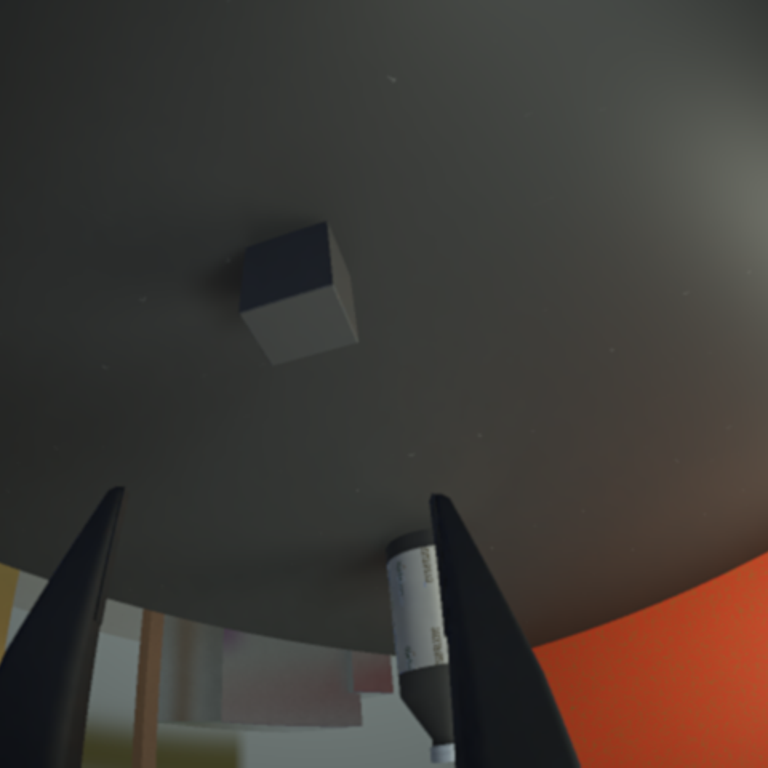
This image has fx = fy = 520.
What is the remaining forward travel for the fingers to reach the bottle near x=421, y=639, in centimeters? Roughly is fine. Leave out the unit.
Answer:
3
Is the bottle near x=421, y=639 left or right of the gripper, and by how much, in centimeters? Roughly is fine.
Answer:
9 to the right
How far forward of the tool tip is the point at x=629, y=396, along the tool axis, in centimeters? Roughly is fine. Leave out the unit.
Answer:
11
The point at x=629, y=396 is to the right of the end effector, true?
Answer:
Yes
